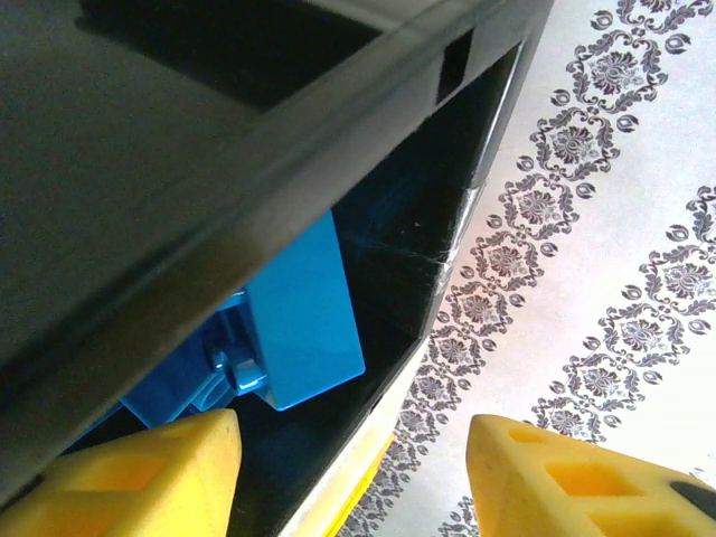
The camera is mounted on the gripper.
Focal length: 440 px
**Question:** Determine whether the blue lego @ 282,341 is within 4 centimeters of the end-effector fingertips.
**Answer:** Yes

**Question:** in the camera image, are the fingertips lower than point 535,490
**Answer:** No

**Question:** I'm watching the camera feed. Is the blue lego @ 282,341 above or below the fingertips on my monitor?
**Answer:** Above

